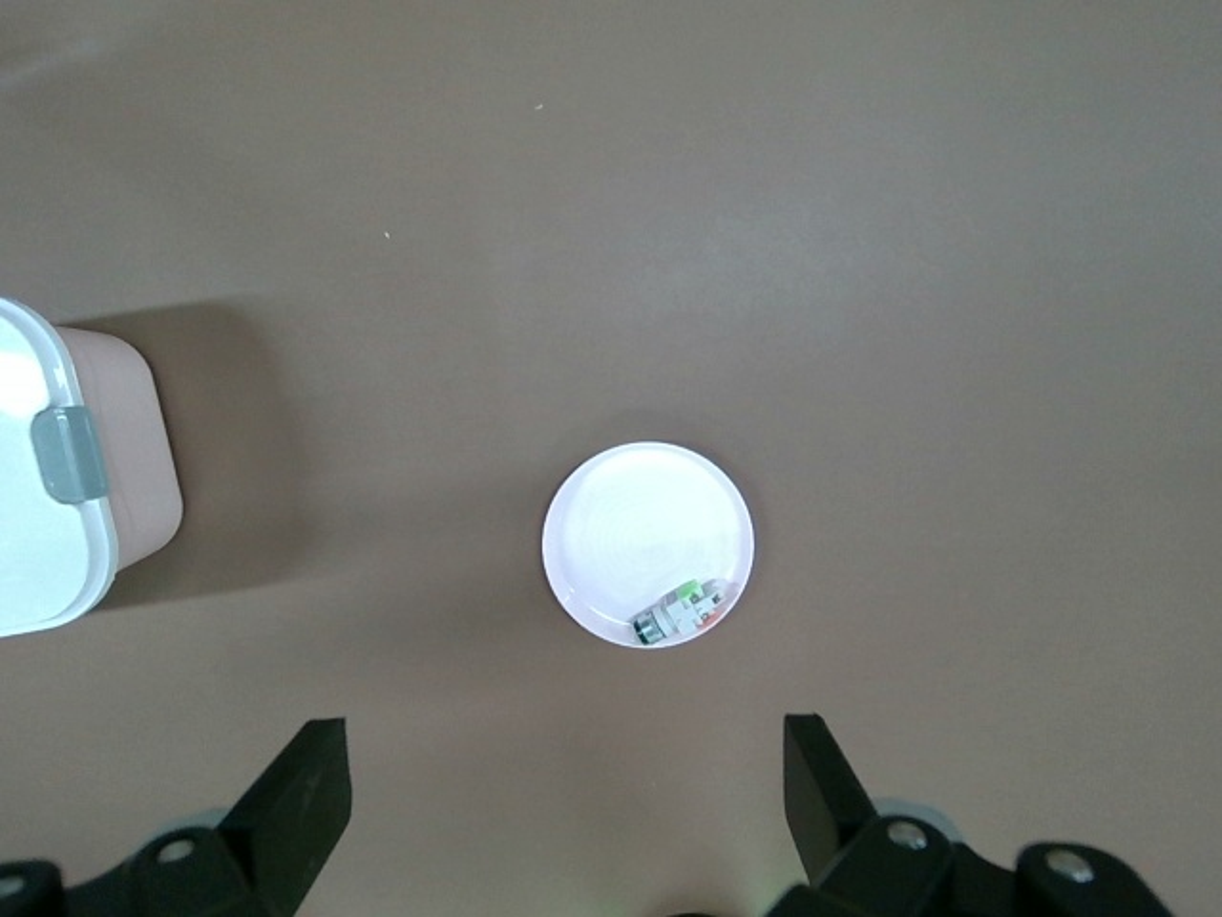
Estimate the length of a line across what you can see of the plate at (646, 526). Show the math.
Real size ≈ 18.4 cm
Edges: (543, 544), (753, 544)
Size in the image = 753 - 543 = 210 px
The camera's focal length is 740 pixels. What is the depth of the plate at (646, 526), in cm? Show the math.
Depth = focal length * real size / size in the image = 740 * 18.4 / 210 = 64.8 cm
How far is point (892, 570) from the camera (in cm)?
66.3
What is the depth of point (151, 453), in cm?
61.2
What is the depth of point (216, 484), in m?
0.660
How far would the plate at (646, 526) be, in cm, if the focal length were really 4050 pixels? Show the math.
Depth = focal length * real size / size in the image = 4050 * 18.4 / 210 = 354.9 cm
